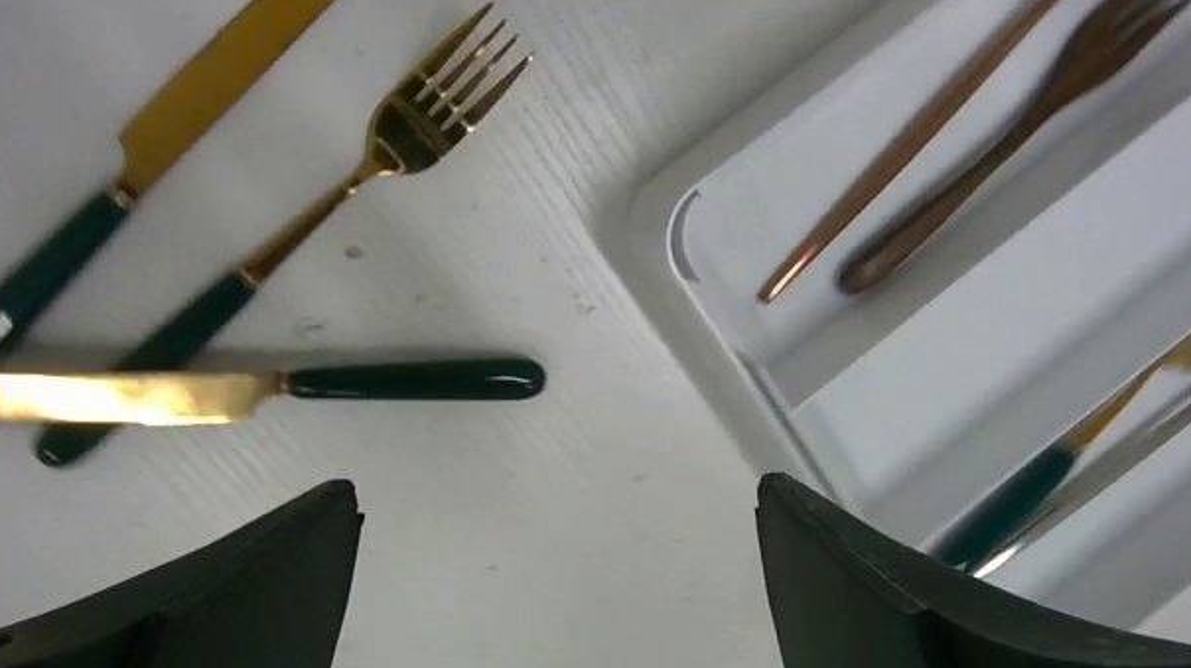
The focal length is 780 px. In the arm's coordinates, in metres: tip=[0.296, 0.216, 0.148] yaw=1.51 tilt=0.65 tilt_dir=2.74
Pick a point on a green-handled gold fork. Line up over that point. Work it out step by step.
Green-handled gold fork: pixel (446, 97)
Spot straight below the gripper: (482, 365)
Error right in the image ≈ -0.007 m
Error up in the image ≈ 0.084 m
Image right, in the arm's axes = (cos(yaw), sin(yaw)) = (cos(1.51), sin(1.51)) = (0.061, 0.998)
Image up, in the arm's axes = (-sin(yaw), cos(yaw)) = (-0.998, 0.061)
Move = error right * image right + error up * image up = -0.007 * (0.061, 0.998) + 0.084 * (-0.998, 0.061) = (-0.084, -0.002) m
Target = tip + move = (0.296, 0.216) + (-0.084, -0.002) = (0.212, 0.214) m
Length of the move = sqrt((-0.084)^2 + (-0.002)^2) = 0.084 m
Lined up already (within 0.02 m)? 0.084 >= 0.02, so no
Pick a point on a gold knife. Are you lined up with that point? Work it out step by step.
Gold knife: pixel (221, 71)
Spot straight below the gripper: (482, 365)
Error right in the image ≈ -0.070 m
Error up in the image ≈ 0.090 m
Image right, in the arm's axes = (cos(yaw), sin(yaw)) = (cos(1.51), sin(1.51)) = (0.061, 0.998)
Image up, in the arm's axes = (-sin(yaw), cos(yaw)) = (-0.998, 0.061)
Move = error right * image right + error up * image up = -0.070 * (0.061, 0.998) + 0.090 * (-0.998, 0.061) = (-0.094, -0.064) m
Target = tip + move = (0.296, 0.216) + (-0.094, -0.064) = (0.202, 0.152) m
Length of the move = sqrt((-0.094)^2 + (-0.064)^2) = 0.114 m
Lined up (within 0.02 m)? 0.114 >= 0.02, so no
